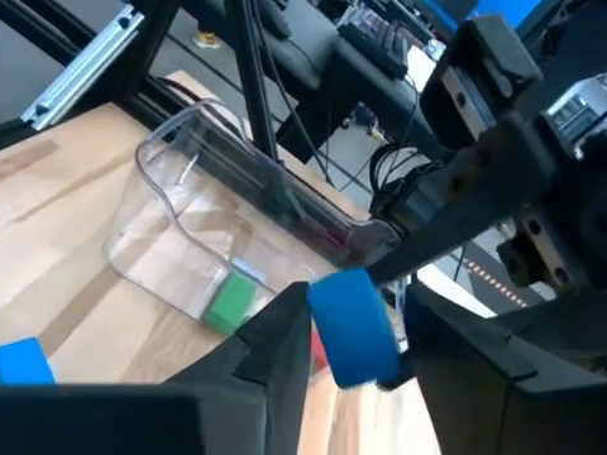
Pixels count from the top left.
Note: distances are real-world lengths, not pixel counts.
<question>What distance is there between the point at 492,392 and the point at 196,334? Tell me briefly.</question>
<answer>32 cm or so.</answer>
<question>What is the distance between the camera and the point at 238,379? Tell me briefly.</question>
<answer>About 6 cm from the camera.</answer>
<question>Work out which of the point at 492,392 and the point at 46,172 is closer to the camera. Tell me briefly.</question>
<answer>the point at 492,392</answer>
